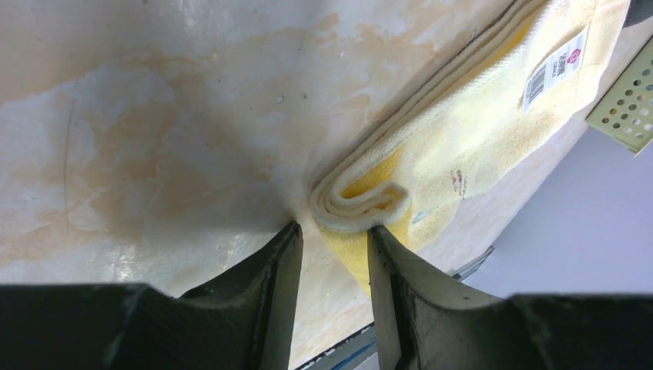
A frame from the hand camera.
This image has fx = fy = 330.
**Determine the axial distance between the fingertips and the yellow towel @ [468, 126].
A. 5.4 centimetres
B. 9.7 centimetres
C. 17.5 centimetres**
A

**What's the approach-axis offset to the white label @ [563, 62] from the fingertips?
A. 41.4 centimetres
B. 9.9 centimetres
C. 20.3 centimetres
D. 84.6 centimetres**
B

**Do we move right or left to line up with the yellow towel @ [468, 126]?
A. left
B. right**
B

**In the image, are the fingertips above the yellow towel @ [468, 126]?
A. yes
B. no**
B

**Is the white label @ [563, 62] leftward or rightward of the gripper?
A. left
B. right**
B

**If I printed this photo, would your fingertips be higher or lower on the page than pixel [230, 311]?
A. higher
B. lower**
A

